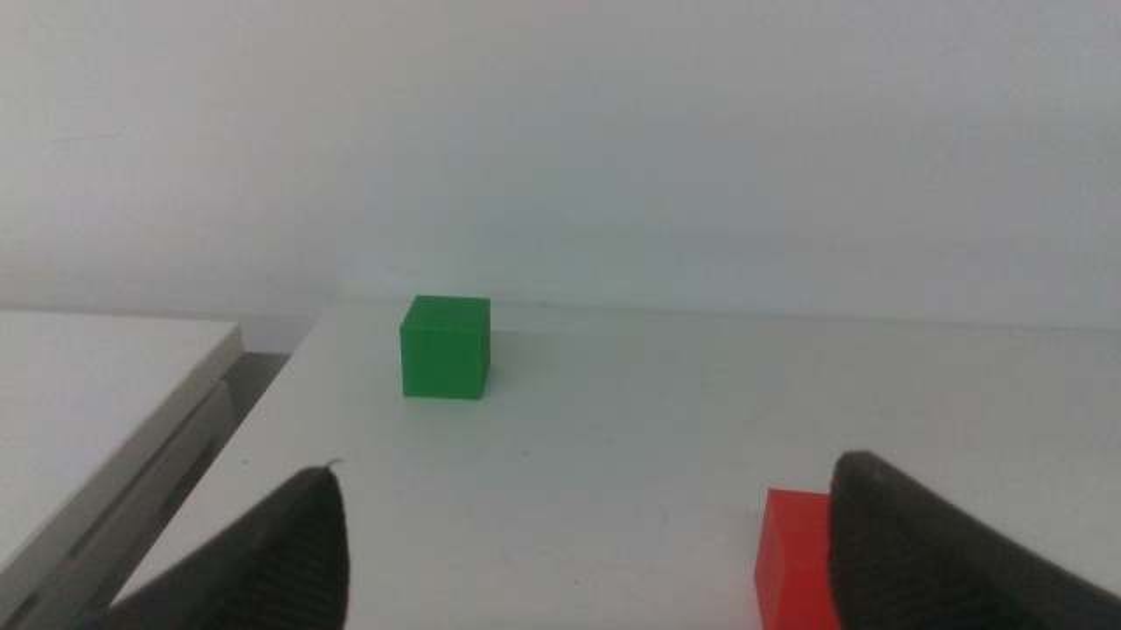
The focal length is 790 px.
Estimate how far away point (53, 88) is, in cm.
59.4
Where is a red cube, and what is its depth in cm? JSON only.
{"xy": [792, 562], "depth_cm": 32.9}
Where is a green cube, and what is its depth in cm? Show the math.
Pixel: (445, 326)
Edge pixels: (444, 298), (444, 398)
Span in the image = 398 − 298 = 100 px
Real span ≈ 6.7 cm
Depth = focal length × real span / span in the image = 790 × 6.7 / 100 = 52.9 cm
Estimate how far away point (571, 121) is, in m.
0.599
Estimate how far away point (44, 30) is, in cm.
57.6
